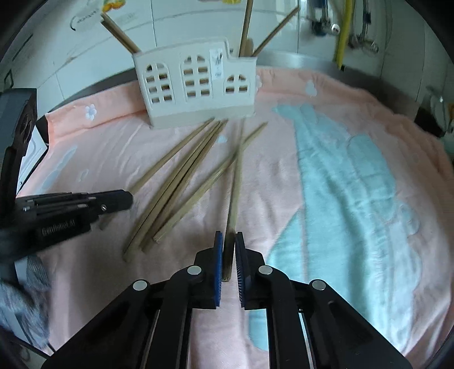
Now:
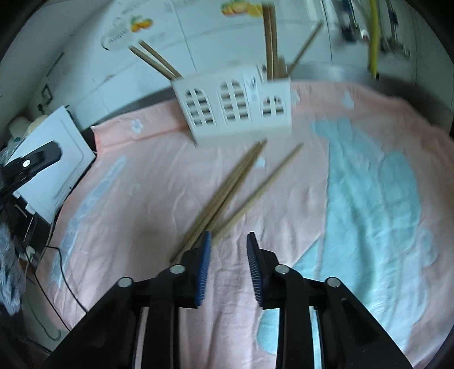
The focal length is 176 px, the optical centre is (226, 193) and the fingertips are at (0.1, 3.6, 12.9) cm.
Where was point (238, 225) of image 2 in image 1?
[203, 201]
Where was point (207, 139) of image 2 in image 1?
[164, 118]
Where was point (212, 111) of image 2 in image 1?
[172, 87]
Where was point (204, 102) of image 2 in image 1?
[164, 78]
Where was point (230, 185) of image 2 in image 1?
[189, 161]
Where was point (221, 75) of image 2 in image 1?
[187, 49]
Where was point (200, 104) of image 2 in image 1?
[160, 79]
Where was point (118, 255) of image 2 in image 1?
[66, 250]
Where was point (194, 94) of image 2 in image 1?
[155, 69]
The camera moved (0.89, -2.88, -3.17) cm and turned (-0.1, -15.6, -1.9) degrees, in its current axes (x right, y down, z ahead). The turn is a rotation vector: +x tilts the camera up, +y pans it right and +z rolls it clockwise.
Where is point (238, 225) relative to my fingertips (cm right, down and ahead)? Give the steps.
Same point in image 1: (203, 201)
Lens distortion: small
With the camera's turn undone = (203, 201) rotated by (0.1, 15.6, 1.9) degrees = (251, 201)
Parallax in y = 201 − 225 = -24 px
Pixels from centre = 201 − 193 = 8 px
Depth = (focal length × move down − pixels from centre × move ahead) / parallax = (176 × (-2.88) − 8 × (-3.17)) / (-24) = (-506.88 − (-25.36)) / (-24) = -481.52 / (-24) = 20.1 cm
Right of the camera = (x − centre x) × depth / focal length = (238 − 226) × 20.1 / 176 = 1.4 cm
Down from the camera = (y − centre y) × depth / focal length = (225 − 193) × 20.1 / 176 = 3.7 cm
From the fingertips = (right, down, depth) − fingertips = (1.4, 3.7, 20.1) − (0.1, 3.6, 12.9) = (1.3, 0.1, 7.2) cm
Between the fingers? no
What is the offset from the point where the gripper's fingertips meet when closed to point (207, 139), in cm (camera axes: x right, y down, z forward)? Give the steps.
Same point in image 1: (164, 118)
Lens distortion: too large to triangulate
Estimated depth ≈ 31.8 cm
Right of the camera ≈ -3.5 cm
Down from the camera ≈ -10.1 cm
From the fingertips = (right, down, depth) − fingertips = (-3.5, -10.1, 31.8) − (0.1, 3.6, 12.9) = (-3.6, -13.7, 18.9) cm
Between the fingers? no
